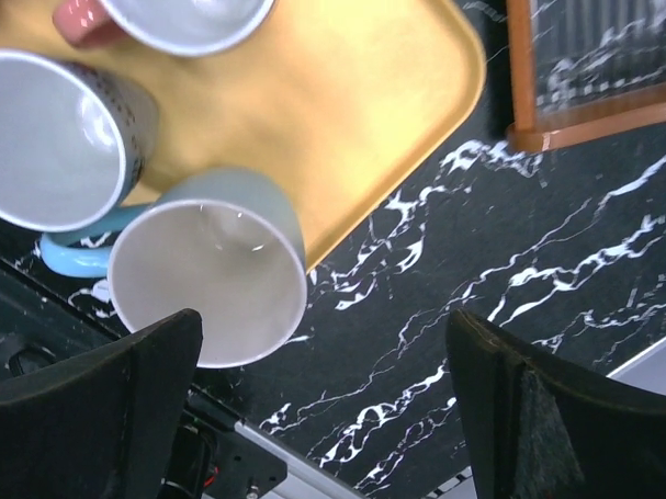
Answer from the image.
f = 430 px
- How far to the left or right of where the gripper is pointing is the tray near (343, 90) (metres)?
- Right 0.009 m.
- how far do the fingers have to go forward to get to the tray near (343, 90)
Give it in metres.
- Around 0.154 m.
